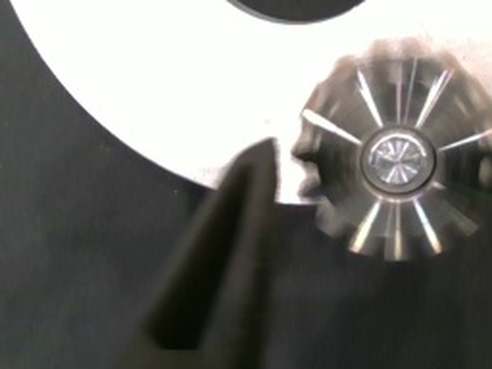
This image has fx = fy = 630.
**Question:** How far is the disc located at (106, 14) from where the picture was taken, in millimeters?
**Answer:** 149 mm.

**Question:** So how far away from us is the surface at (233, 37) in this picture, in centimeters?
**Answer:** 14.4 cm.

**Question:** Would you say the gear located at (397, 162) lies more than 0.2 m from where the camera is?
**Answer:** No.

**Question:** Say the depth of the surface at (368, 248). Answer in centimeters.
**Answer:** 11.8 cm.

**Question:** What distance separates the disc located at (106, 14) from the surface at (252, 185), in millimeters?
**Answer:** 63 mm.

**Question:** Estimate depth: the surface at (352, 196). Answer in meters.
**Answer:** 0.116 m.

